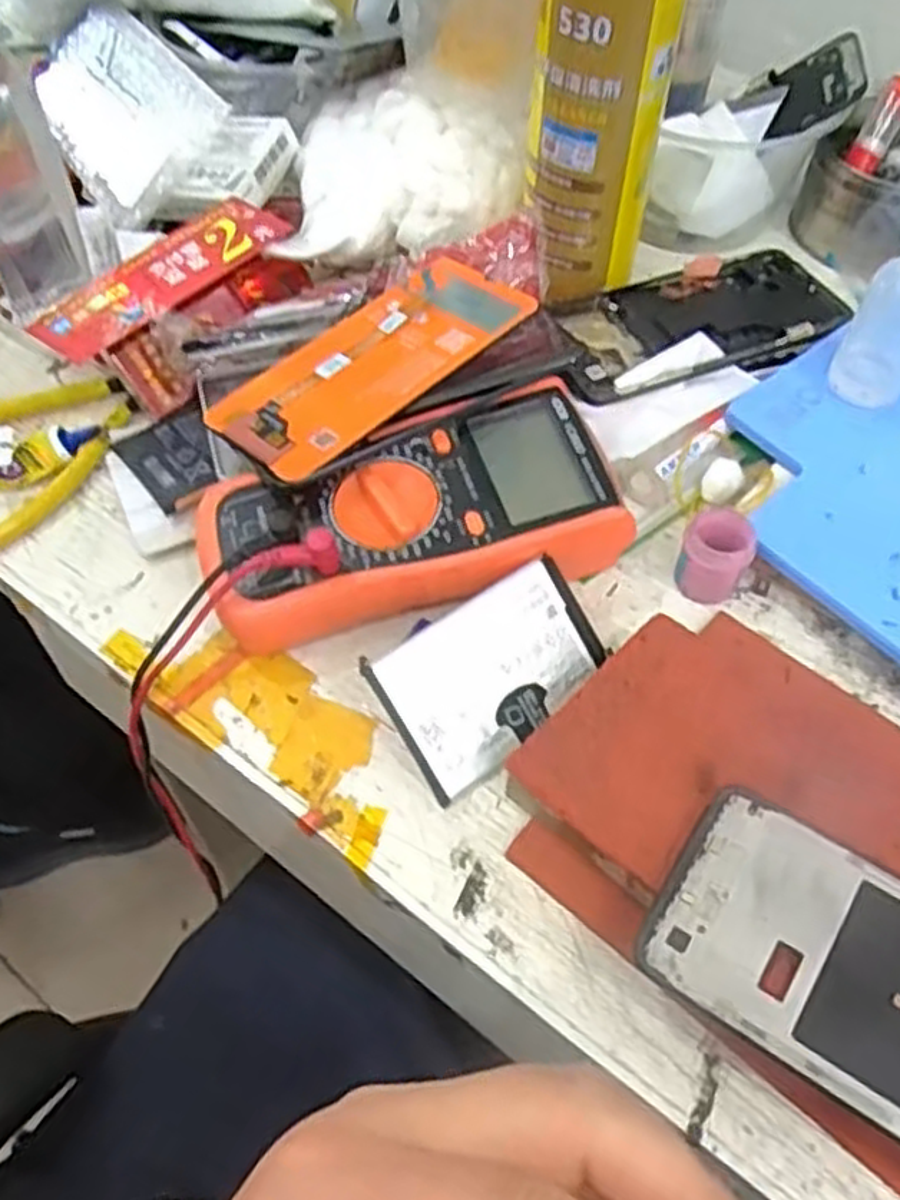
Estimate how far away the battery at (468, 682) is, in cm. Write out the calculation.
Edges: (401, 738), (591, 625)
Actual size parallel to the image plane ≈ 9.0 cm
Size in pixels = sqrt((591 - 401)^2 + (738 - 625)^2) = 221 px
Focal length ≈ 960 px
Depth = focal length * actual size / size in pixels = 960 * 9.0 / 221 = 39.1 cm
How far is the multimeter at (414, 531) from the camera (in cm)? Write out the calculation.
Edges: (201, 573), (607, 464)
Actual size parallel to the image plane ≈ 18.4 cm
Size in pixels = sqrt((607 - 201)^2 + (573 - 464)^2) = 420 px
Depth = focal length * actual size / size in pixels = 960 * 18.4 / 420 = 42.1 cm
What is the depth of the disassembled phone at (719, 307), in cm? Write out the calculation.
Edges: (564, 375), (850, 308)
Actual size parallel to the image plane ≈ 15.4 cm
Size in pixels = sqrt((850 - 564)^2 + (375 - 308)^2) = 294 px
Depth = focal length * actual size / size in pixels = 960 * 15.4 / 294 = 50.3 cm
